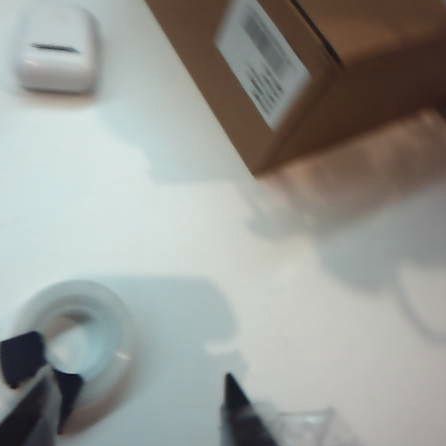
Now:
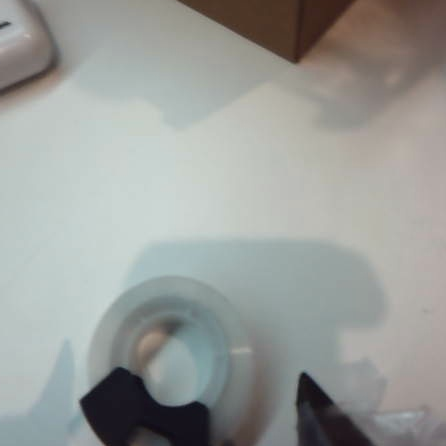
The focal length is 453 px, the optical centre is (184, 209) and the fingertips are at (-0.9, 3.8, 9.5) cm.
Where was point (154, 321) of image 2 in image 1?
[73, 310]
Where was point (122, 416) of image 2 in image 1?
[22, 365]
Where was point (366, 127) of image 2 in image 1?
[275, 243]
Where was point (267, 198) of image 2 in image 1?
[191, 258]
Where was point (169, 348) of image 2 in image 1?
[73, 331]
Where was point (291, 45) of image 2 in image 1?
[257, 166]
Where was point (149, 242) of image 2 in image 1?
[95, 255]
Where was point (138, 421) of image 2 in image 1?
[31, 373]
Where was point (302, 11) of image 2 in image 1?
[274, 151]
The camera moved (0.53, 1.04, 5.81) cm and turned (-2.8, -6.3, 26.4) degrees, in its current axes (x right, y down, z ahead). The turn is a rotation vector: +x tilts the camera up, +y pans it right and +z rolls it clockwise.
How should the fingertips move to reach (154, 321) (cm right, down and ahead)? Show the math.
Match in image 1: (73, 310)
Lens distortion: small
Without the rotation = (73, 310) rotated by (2.8, 6.3, -26.4) degrees = (174, 313)
Disparity in x = 174 - 154 = 20 px
Pixels from centre = 174 - 184 = -10 px
Depth = (focal length · move right - pixels from centre · move ahead) / disparity = (453 · 0.53 - (-10) · 5.81) / 20 = (240.09 - (-58.1)) / 20 = 298.19 / 20 = 14.9 cm
Right of the camera = (x - centre x) · depth / focal length = (154 - 184) · 14.9 / 453 = -1.0 cm
Down from the camera = (y - centre y) · depth / focal length = (321 - 209) · 14.9 / 453 = 3.7 cm
Offset = (right, down, depth) - fingertips = (-1.0, 3.7, 14.9) - (-0.9, 3.8, 9.5) = (-0.1, -0.1, 5.4) cm
If I closed now, would that point be between the fingertips? no
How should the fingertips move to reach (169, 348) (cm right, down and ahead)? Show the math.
Match in image 1: (73, 331)
Lens distortion: small
Without the rotation = (73, 331) rotated by (2.8, 6.3, -26.4) degrees = (183, 331)
Disparity in y = 331 - 348 = -17 px
Pixels from centre = 331 - 209 = 122 px
Depth = (focal length · move down - pixels from centre · move ahead) / disparity = (453 · 1.04 - 122 · 5.81) / (-17) = (471.12 - 708.82) / (-17) = -237.7 / (-17) = 14.0 cm
Right of the camera = (x - centre x) · depth / focal length = (169 - 184) · 14.0 / 453 = -0.5 cm
Down from the camera = (y - centre y) · depth / focal length = (348 - 209) · 14.0 / 453 = 4.3 cm
Offset = (right, down, depth) - fingertips = (-0.5, 4.3, 14.0) - (-0.9, 3.8, 9.5) = (0.4, 0.5, 4.5) cm
If I closed now, would that point be between the fingertips? no
